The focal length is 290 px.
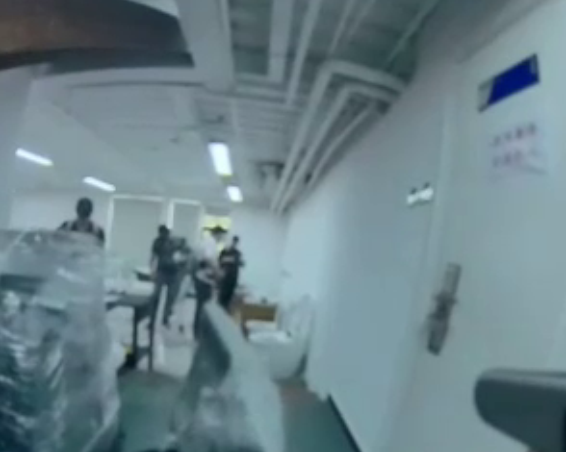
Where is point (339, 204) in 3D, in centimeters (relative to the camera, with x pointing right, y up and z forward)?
(53.5, 21.0, 282.7)

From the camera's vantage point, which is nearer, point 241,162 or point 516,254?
point 516,254

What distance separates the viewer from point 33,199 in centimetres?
383.3

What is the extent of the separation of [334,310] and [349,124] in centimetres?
153.9

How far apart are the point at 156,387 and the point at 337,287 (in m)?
1.653

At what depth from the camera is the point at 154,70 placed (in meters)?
2.033

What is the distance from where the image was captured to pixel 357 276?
2000mm

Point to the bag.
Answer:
[224,389]

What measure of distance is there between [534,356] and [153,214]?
5003 millimetres

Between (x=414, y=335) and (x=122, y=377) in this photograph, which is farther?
(x=122, y=377)

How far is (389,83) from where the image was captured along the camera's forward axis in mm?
1749

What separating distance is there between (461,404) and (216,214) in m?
4.372

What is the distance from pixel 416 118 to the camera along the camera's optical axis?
1549 mm

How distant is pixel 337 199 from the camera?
2.958m

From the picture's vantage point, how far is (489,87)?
0.955 meters

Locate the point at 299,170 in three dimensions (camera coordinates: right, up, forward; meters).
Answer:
(0.202, 0.699, 3.762)

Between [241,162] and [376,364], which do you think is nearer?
[376,364]

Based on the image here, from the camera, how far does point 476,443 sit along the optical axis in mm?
596
